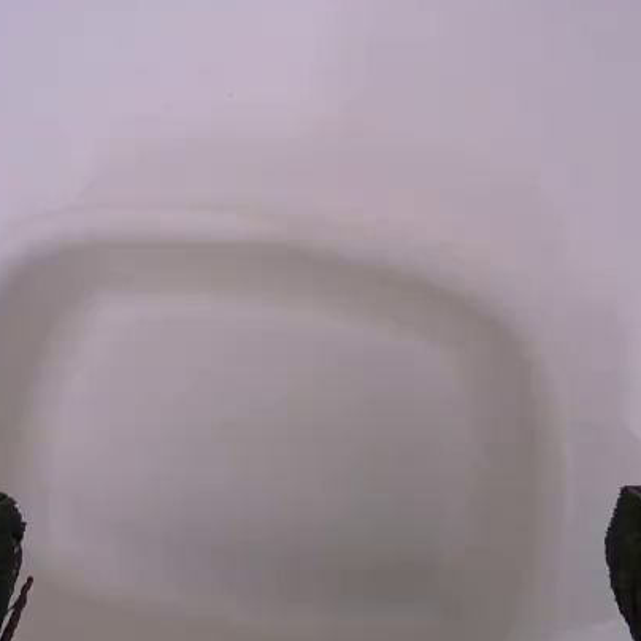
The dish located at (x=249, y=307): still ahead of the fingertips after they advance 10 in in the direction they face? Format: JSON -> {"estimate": false}
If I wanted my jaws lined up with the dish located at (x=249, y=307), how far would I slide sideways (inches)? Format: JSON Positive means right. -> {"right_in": -1}
